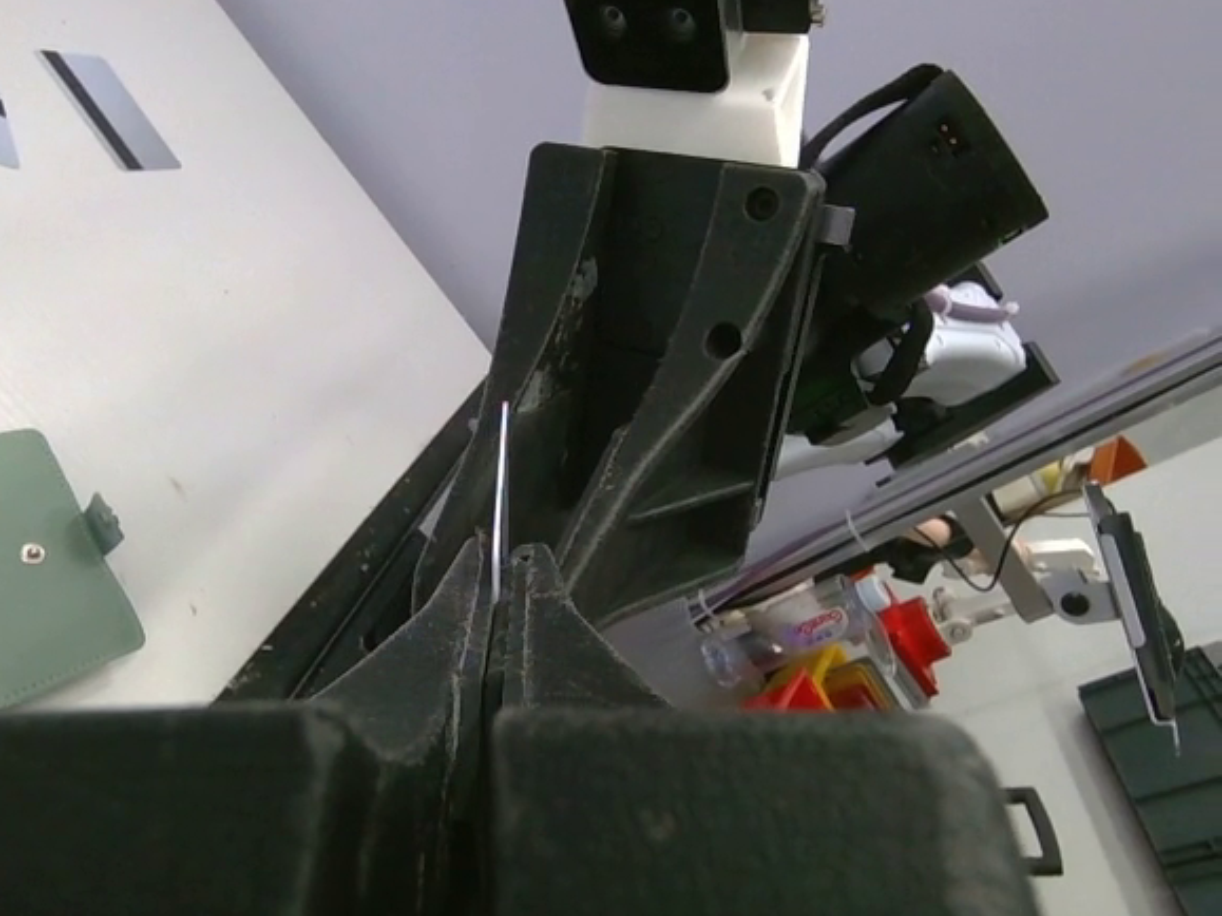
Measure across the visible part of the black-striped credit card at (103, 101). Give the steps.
True size ≈ 8.7 cm
Endpoints: (69, 54), (153, 170)
Size in pixels = √((153 - 69)² + (170 - 54)²) = 143 px
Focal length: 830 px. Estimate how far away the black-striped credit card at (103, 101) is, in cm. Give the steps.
Distance from the camera = focal length · true size / size in pixels = 830 · 8.7 / 143 = 50.5 cm
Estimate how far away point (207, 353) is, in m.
0.481
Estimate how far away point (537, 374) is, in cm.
19.6
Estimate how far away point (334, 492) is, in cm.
51.0
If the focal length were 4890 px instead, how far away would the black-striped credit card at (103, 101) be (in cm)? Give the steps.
Distance from the camera = focal length · true size / size in pixels = 4890 · 8.7 / 143 = 297.5 cm
